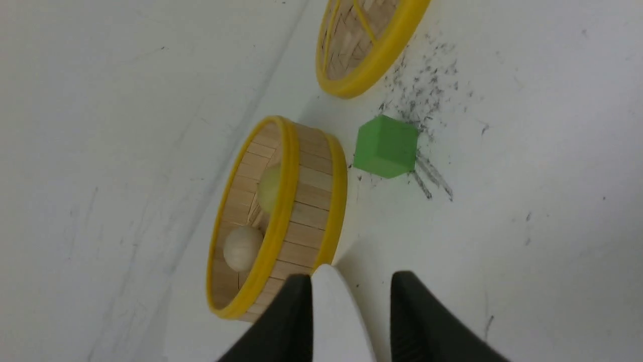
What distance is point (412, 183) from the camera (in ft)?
1.10

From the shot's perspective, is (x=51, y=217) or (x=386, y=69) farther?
(x=51, y=217)

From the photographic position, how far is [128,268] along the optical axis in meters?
1.10

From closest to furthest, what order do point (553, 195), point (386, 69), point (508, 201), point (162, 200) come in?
point (553, 195), point (508, 201), point (386, 69), point (162, 200)

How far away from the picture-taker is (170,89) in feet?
2.69

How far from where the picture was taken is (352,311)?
329 mm

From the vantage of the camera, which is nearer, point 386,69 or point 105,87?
point 386,69

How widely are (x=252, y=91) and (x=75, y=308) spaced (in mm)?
772

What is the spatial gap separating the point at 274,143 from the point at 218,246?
146mm

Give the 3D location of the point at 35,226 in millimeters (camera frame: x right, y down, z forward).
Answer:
(-631, 79, 976)

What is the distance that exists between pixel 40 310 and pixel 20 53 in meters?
0.70

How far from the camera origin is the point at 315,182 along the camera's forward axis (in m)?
0.41

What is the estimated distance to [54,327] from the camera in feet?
3.94

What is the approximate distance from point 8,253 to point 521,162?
3.691ft

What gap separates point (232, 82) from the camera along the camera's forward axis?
830 mm

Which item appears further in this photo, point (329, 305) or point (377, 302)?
point (329, 305)

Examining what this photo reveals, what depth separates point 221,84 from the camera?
0.83 m

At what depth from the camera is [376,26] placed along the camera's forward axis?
1.373 ft

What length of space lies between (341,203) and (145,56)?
53.7cm

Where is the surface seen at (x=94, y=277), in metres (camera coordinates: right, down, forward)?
(-0.573, 0.214, 1.108)

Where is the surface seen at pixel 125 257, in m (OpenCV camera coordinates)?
(-0.486, 0.161, 1.080)

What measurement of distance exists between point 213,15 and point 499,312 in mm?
679

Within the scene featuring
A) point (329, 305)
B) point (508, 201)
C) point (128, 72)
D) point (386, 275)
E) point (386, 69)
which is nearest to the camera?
point (508, 201)
